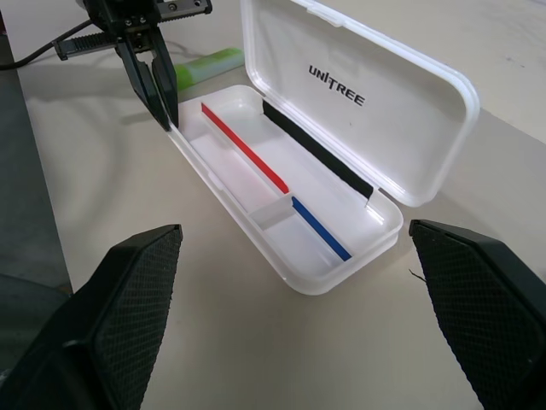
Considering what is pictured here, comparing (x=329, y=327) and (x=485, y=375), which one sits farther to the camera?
(x=329, y=327)

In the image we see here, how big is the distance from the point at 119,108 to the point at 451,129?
11.30 inches

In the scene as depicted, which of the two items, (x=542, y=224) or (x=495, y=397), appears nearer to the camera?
(x=495, y=397)

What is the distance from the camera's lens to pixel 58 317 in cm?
5.8

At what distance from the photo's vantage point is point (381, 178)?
23.6 centimetres

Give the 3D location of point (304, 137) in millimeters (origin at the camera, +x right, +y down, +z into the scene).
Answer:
(29, -55, 279)

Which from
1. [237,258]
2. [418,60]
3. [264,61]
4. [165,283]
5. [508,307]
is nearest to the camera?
[508,307]

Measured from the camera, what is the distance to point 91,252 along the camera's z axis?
21.7 centimetres

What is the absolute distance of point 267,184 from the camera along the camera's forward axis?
256 mm

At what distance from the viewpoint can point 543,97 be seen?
35.6 cm

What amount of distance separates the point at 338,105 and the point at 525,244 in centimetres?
15.9

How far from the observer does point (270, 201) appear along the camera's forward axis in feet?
0.80

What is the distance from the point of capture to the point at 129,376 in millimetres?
64

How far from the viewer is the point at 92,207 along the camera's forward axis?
0.792 ft

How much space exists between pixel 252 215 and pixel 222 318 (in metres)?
0.07

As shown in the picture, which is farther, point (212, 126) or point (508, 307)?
point (212, 126)

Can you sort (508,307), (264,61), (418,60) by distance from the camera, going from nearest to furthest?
(508,307) < (418,60) < (264,61)

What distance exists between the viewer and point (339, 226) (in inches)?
9.04

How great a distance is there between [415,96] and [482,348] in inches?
5.62

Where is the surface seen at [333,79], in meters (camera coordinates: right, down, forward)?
(0.045, -0.086, 0.230)

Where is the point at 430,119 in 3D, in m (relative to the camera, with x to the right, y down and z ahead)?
(0.085, -0.045, 0.175)

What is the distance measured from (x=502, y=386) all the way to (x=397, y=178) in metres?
0.17

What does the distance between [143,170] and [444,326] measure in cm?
23.9
